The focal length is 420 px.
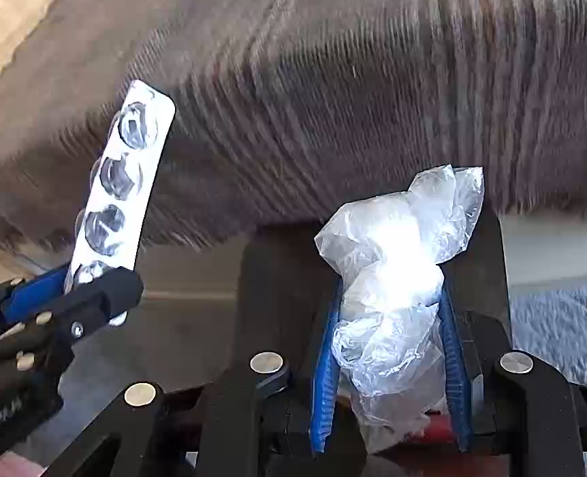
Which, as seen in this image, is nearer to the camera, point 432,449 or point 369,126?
point 369,126

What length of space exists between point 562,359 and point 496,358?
0.402m

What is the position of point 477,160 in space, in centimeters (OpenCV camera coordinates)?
(9.7, -4.1, 20.4)

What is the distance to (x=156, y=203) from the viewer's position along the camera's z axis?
0.295 meters

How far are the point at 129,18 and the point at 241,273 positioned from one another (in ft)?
0.736

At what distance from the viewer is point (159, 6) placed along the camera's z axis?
0.898 ft

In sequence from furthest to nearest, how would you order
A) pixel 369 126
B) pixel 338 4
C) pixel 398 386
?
pixel 369 126 > pixel 338 4 > pixel 398 386

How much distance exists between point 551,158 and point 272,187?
164mm

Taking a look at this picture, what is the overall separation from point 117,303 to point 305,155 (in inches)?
4.78

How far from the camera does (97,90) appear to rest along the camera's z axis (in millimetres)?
239

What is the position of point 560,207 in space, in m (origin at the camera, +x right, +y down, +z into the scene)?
(0.174, -0.017, 0.237)

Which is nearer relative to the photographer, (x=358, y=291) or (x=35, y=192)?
(x=358, y=291)

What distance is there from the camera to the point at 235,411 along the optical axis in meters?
0.070

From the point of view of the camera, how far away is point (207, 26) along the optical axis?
0.212m

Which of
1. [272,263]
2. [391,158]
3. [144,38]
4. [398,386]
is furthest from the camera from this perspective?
[272,263]

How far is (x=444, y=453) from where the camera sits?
0.358 meters

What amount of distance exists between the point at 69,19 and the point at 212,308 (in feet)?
1.450

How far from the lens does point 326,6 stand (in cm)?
17.0

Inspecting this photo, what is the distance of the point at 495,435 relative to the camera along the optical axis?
0.199ft

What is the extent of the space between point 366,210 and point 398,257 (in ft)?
0.058

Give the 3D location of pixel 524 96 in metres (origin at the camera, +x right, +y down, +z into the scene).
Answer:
(0.100, -0.062, 0.156)

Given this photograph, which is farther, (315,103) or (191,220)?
(191,220)

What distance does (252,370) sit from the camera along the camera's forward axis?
8.1cm
